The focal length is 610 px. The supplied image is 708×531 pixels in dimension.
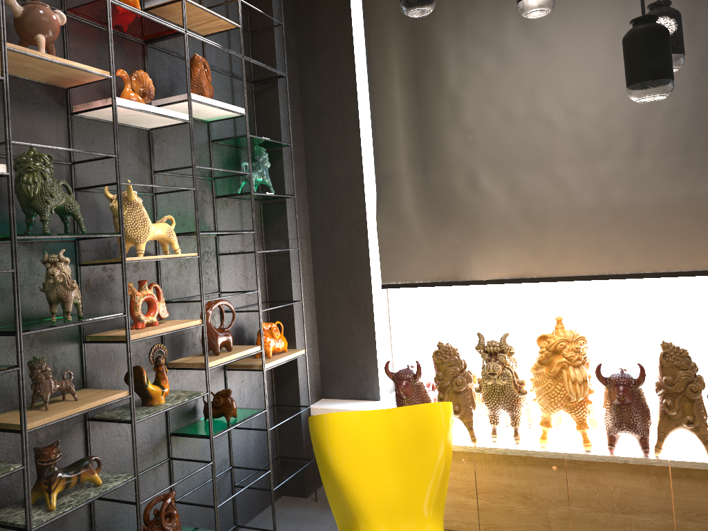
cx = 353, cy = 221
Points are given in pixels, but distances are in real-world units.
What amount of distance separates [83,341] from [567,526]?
8.03ft

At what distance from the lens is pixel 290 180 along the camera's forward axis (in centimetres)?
408

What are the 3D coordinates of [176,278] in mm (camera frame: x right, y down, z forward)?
(-945, 304, 3260)

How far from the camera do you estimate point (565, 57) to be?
3.58m

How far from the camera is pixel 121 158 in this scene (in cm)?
297

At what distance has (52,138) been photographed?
8.60ft

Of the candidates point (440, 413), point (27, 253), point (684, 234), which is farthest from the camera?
point (684, 234)

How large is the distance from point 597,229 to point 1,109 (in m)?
3.03

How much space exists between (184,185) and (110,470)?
57.8 inches

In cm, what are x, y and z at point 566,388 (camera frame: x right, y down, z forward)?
(100, 79, 289)

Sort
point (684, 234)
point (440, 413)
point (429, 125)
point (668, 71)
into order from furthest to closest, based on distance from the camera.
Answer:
1. point (429, 125)
2. point (684, 234)
3. point (440, 413)
4. point (668, 71)

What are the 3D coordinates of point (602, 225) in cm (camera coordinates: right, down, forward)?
(142, 3, 349)

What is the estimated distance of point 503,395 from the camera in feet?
10.2

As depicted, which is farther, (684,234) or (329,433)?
(684,234)

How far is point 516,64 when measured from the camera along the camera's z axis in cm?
370

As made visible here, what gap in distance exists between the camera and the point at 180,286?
10.8ft

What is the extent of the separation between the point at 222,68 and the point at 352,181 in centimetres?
111

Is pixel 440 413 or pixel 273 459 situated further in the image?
pixel 273 459

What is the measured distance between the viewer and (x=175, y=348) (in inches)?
126

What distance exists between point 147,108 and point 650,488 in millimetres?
2906

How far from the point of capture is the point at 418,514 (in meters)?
2.54

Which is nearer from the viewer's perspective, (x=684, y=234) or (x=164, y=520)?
(x=164, y=520)

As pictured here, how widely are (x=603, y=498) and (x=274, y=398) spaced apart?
2.04 metres
